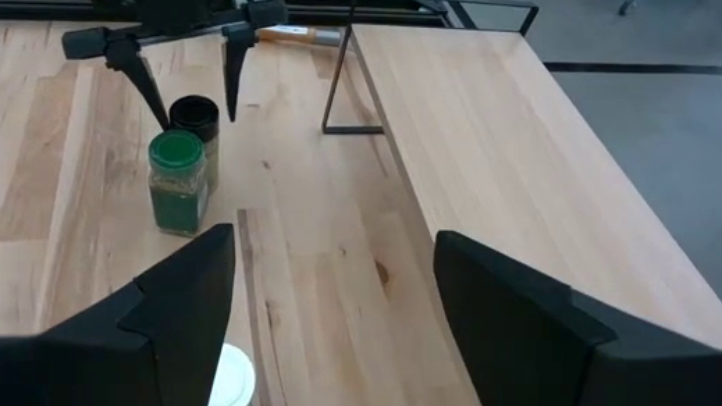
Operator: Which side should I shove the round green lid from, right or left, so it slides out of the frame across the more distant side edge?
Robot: left
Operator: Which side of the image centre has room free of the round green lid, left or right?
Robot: right
